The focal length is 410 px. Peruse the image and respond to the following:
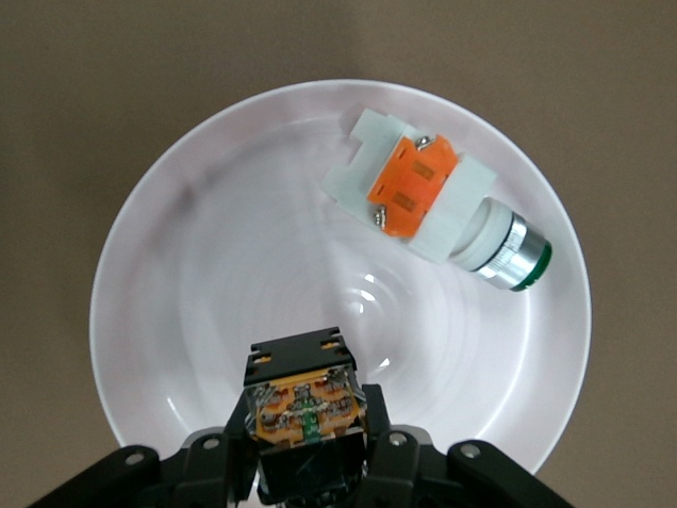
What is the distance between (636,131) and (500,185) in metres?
0.07

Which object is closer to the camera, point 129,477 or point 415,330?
point 129,477

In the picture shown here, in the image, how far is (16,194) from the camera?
0.510 ft

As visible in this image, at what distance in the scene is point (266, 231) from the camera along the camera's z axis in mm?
160

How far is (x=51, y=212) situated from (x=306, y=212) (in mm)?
98

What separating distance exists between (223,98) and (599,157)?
154mm

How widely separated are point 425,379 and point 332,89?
11.9cm

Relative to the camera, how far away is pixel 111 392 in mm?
150

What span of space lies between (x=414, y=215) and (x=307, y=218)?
0.04 metres

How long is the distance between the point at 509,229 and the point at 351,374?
0.07m

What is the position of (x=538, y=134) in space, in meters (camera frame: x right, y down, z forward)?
(0.081, -0.048, 0.166)

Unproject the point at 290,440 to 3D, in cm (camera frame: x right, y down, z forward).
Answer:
(-1.4, 5.5, 12.2)

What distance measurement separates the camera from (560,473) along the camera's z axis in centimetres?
18.4

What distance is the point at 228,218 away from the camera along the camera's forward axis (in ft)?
0.52

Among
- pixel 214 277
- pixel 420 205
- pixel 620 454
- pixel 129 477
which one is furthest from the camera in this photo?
pixel 620 454

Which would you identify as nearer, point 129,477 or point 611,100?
point 129,477

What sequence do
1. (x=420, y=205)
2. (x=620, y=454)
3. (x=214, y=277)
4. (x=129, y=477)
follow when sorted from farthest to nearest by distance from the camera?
1. (x=620, y=454)
2. (x=214, y=277)
3. (x=420, y=205)
4. (x=129, y=477)

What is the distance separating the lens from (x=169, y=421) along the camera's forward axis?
16.2 centimetres

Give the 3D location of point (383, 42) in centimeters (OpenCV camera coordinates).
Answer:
(1.7, -8.1, 15.8)

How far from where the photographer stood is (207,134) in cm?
14.3

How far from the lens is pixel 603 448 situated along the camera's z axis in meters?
0.18

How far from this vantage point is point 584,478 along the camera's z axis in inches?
7.30
